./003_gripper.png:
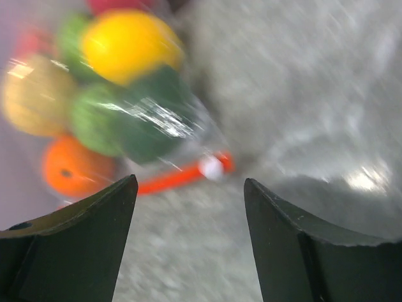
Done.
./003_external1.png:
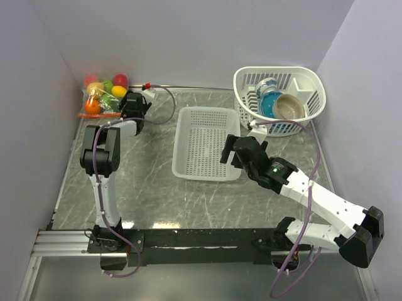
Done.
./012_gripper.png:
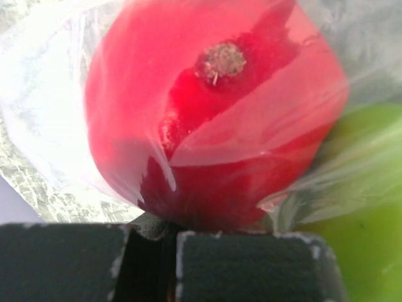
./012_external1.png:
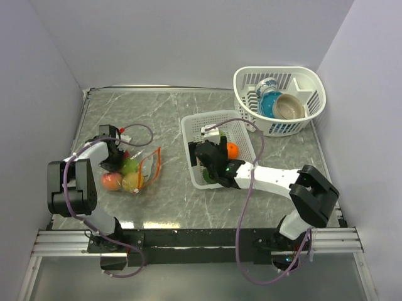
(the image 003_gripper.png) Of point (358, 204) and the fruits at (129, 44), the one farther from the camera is the fruits at (129, 44).
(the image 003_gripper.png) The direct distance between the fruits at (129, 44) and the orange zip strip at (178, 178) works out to 5in.
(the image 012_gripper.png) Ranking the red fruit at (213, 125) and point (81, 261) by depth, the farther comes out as the red fruit at (213, 125).
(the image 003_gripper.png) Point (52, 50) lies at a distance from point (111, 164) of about 5in.
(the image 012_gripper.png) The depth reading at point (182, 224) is 3in.
